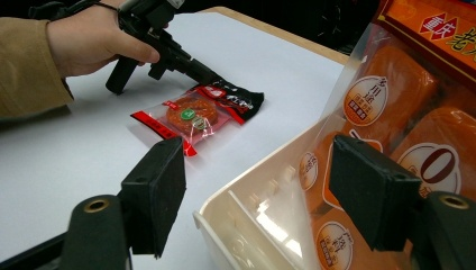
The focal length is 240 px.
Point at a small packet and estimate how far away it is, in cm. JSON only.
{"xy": [191, 115], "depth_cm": 30.8}
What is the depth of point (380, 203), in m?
0.07
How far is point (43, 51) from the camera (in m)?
0.26
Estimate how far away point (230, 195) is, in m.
0.19
